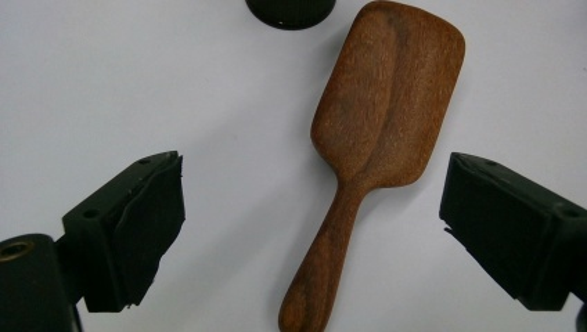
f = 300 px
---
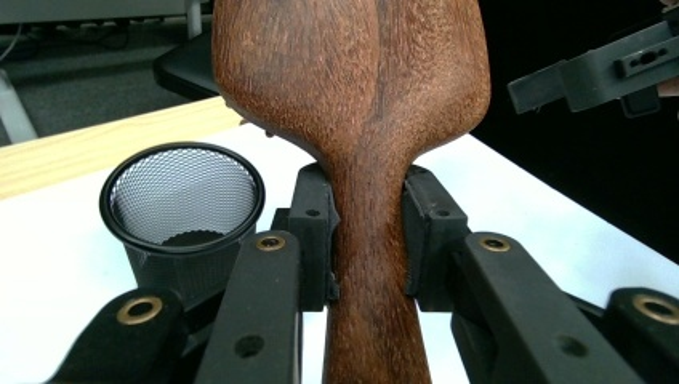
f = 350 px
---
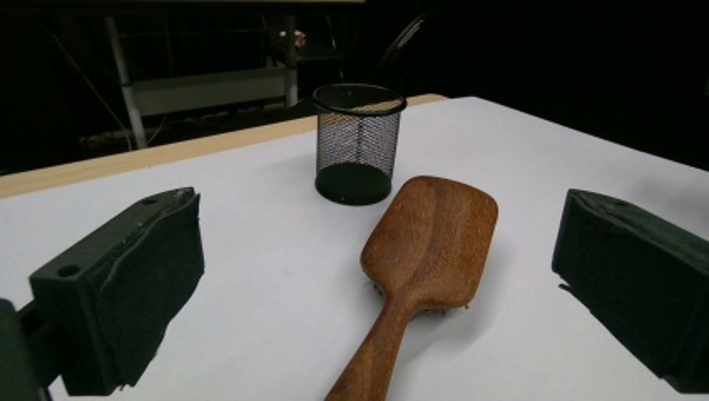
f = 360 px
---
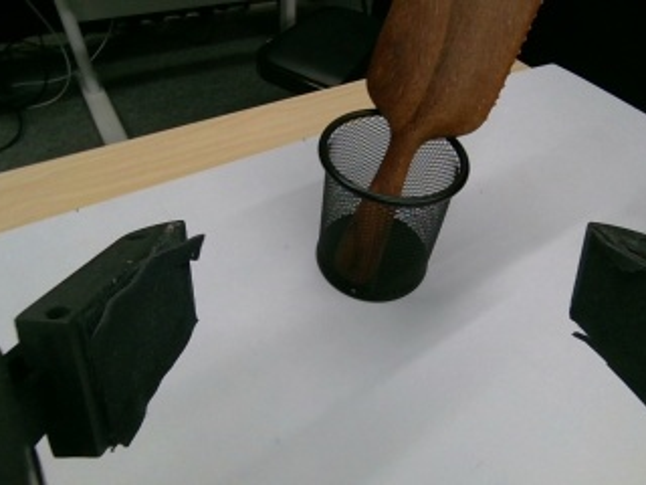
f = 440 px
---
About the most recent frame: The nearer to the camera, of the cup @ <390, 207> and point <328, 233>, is the cup @ <390, 207>.
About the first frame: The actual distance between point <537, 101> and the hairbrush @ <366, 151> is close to 17.9 centimeters.
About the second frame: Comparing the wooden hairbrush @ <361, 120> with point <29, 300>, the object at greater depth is point <29, 300>.
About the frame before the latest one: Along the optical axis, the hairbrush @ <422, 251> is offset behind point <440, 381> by 3.4 centimeters.
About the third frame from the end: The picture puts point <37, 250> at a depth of 25.8 centimeters.
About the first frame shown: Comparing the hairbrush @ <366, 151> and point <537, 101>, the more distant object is point <537, 101>.
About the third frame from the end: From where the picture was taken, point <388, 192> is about 8.5 centimeters away.
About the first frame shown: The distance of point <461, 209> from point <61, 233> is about 23.5 centimeters.
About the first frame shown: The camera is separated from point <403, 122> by 19.3 centimeters.
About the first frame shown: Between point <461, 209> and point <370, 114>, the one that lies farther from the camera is point <370, 114>.
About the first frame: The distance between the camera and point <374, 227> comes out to 21.6 centimeters.
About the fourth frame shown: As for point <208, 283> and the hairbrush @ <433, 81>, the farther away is point <208, 283>.
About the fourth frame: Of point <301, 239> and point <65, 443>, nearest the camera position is point <65, 443>.
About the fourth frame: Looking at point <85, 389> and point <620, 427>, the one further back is point <620, 427>.
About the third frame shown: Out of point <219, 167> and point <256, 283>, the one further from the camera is point <219, 167>.
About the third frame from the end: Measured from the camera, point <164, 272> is 19.2 centimeters away.
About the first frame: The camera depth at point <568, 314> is 20.7 centimeters.
